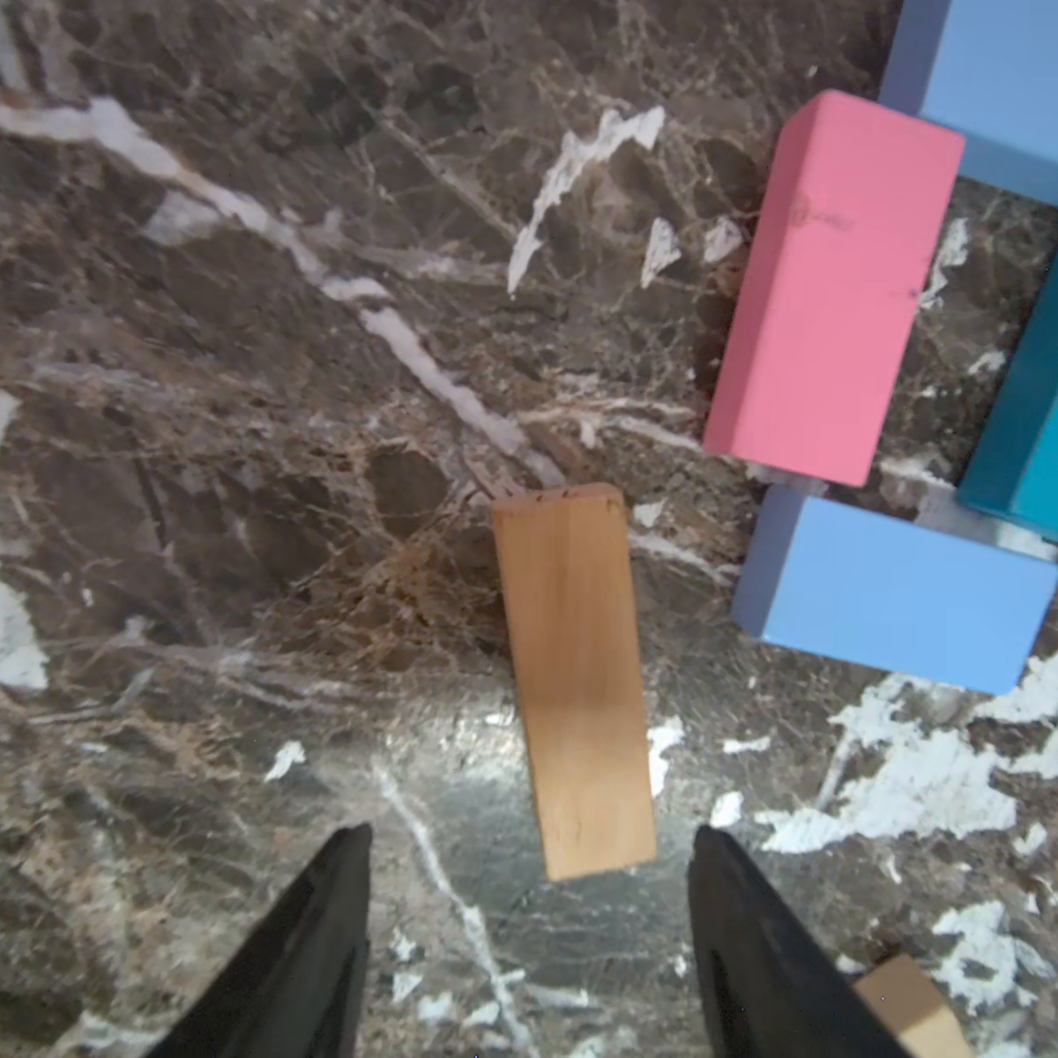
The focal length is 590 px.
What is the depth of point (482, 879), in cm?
13.8
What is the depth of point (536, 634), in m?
0.11
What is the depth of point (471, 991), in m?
0.14
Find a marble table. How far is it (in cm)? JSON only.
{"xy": [70, 458], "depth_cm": 11.2}
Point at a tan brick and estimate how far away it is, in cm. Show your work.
Location: (573, 677)
Opposite edges: (554, 488), (610, 870)
Size in pixels = sqrt((610 - 554)**2 + (870 - 488)**2) = 386 px
Physical size ~ 7.6 cm
Distance from the camera = focal length * physical size / size in pixels = 590 * 7.6 / 386 = 11.6 cm
